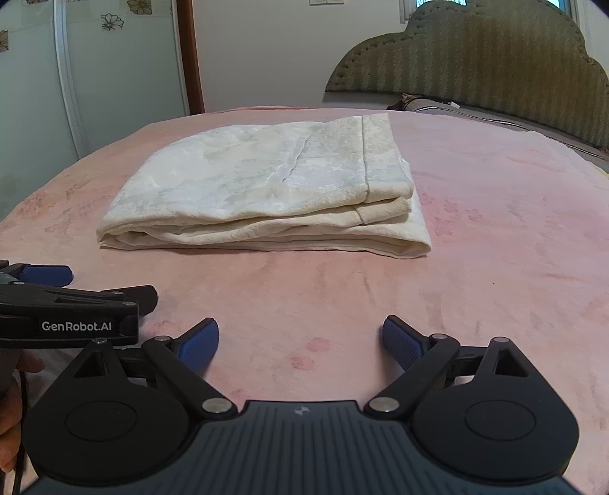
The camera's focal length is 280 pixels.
### Does the surface at (413, 391) lie farther from the camera than the surface at (326, 40)? Yes or no?
no

### Okay, the surface at (436, 109) versus the surface at (325, 172): which one's closer to the camera?
the surface at (325, 172)

### Seen from the camera, which is farther off, the surface at (418, 111) or the surface at (270, 337)?
the surface at (418, 111)

### Give me the depth of the surface at (182, 368).
7.2 centimetres

### I'm wondering how far the surface at (270, 337) is from the surface at (418, 111).
107.0 centimetres

### Please determine how far apart the surface at (182, 368) and the surface at (325, 172) are.
20.6 centimetres

